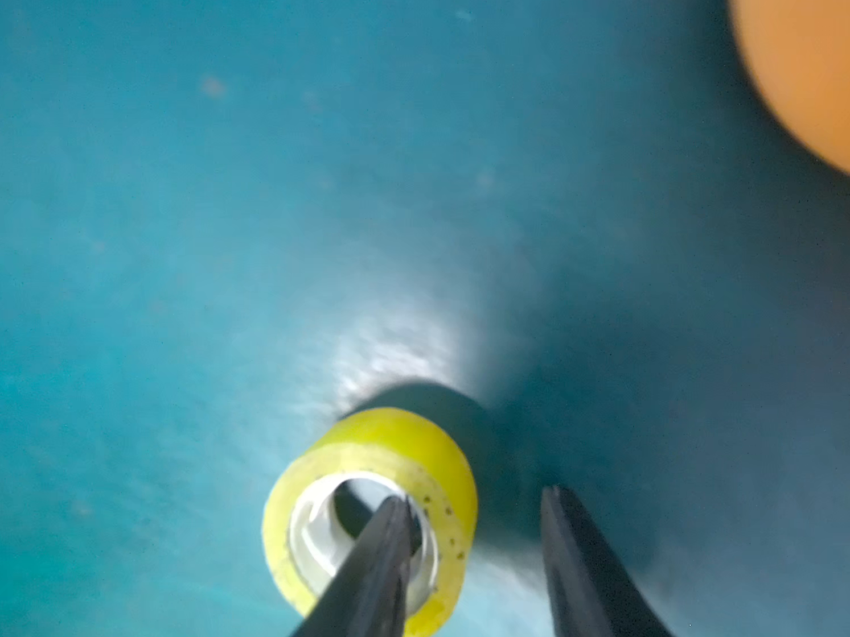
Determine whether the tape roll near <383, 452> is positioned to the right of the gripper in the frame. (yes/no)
no
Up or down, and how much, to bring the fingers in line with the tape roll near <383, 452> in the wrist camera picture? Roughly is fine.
up by 1 in
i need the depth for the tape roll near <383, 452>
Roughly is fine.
3 in
